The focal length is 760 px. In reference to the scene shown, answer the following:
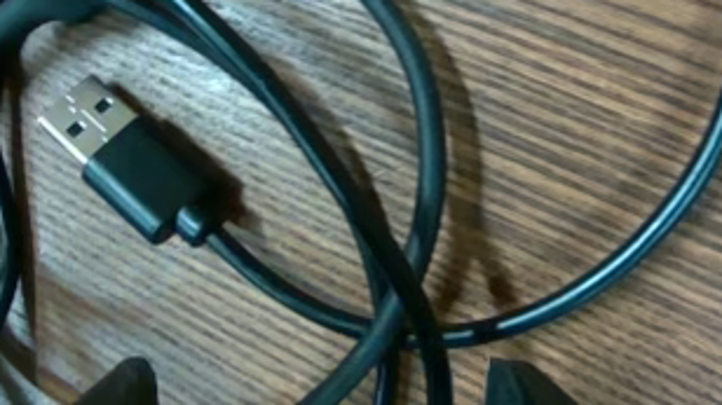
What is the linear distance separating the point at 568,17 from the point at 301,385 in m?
0.07

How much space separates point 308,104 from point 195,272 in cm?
3.5

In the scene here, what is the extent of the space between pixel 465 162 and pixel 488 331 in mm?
24

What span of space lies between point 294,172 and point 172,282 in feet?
0.10

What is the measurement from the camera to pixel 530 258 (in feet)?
0.37

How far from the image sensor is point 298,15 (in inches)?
4.60

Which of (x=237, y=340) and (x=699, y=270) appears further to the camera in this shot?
(x=237, y=340)

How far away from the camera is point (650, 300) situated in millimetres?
108

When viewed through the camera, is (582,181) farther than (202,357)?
No

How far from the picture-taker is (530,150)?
0.11 m

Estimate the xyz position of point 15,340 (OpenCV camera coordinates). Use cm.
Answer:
(-6.4, 2.5, 14.1)

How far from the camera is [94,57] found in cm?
12.9

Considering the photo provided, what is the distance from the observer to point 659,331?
109 mm

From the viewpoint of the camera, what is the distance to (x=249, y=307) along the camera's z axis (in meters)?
0.13

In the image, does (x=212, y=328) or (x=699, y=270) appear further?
(x=212, y=328)

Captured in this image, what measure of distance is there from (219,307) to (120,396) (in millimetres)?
47

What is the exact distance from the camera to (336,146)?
0.12 m

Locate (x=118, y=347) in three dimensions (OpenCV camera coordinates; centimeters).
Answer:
(-4.2, 2.5, 13.4)

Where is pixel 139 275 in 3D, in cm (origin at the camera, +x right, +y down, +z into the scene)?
(-3.8, 1.2, 13.1)

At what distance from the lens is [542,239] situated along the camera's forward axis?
111 millimetres
